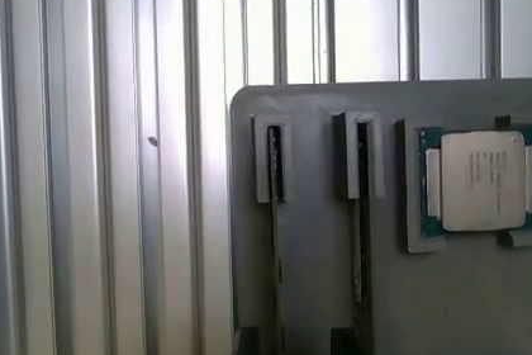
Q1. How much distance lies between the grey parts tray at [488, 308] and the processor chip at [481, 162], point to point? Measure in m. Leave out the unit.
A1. 0.07

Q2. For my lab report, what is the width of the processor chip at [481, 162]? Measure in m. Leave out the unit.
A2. 0.04

